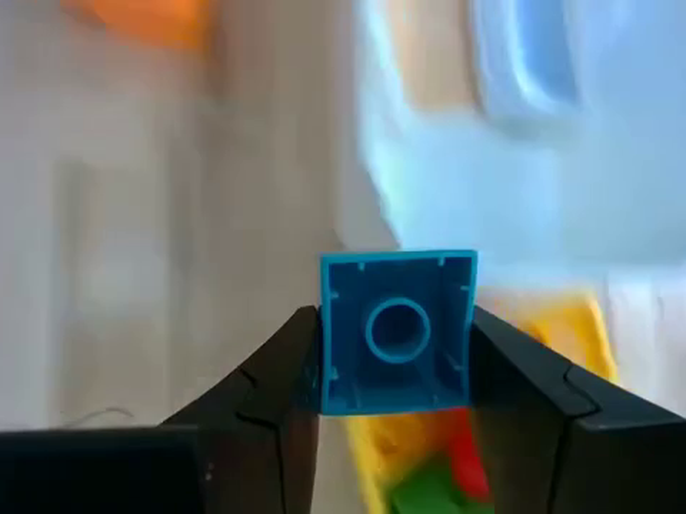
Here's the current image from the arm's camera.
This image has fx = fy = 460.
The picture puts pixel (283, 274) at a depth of 21 centimetres.
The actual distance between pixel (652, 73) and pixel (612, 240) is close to 7 centimetres.
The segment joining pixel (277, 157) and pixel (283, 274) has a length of 5 centimetres.
